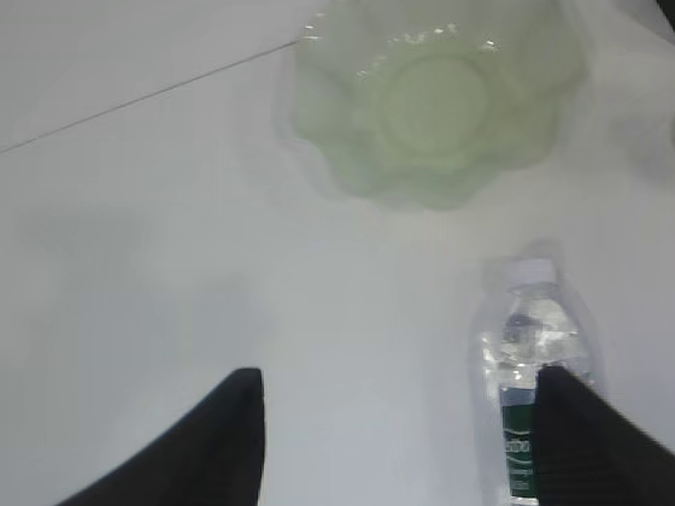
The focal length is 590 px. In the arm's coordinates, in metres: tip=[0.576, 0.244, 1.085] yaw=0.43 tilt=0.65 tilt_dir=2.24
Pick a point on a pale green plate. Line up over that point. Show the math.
Pale green plate: pixel (435, 87)
Going straight down, the gripper lands at: (470, 412)
Offset right in the image ≈ -0.021 m
Offset up in the image ≈ 0.259 m
Image right, in the arm's axes = (cos(yaw), sin(yaw)) = (cos(0.43), sin(0.43)) = (0.909, 0.417)
Image up, in the arm's axes = (-sin(yaw), cos(yaw)) = (-0.417, 0.909)
Move = offset right · image right + offset up · image up = -0.021 · (0.909, 0.417) + 0.259 · (-0.417, 0.909) = (-0.127, 0.227) m
Target = tip + move = (0.576, 0.244) + (-0.127, 0.227) = (0.449, 0.471) m
Distance to move = √((-0.127)² + 0.227²) = 0.260 m
Lined up already (within 0.02 m)? 0.260 ≥ 0.02, so no
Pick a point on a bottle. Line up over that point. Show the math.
Bottle: pixel (543, 334)
Going straight down, the gripper lands at: (470, 412)
Offset right in the image ≈ 0.052 m
Offset up in the image ≈ 0.054 m
Image right, in the arm's axes = (cos(yaw), sin(yaw)) = (cos(0.43), sin(0.43)) = (0.909, 0.417)
Image up, in the arm's axes = (-sin(yaw), cos(yaw)) = (-0.417, 0.909)
Move = offset right · image right + offset up · image up = 0.052 · (0.909, 0.417) + 0.054 · (-0.417, 0.909) = (0.025, 0.071) m
Target = tip + move = (0.576, 0.244) + (0.025, 0.071) = (0.601, 0.315) m
Distance to move = √(0.025² + 0.071²) = 0.075 m
Lined up already (within 0.02 m)? 0.075 ≥ 0.02, so no
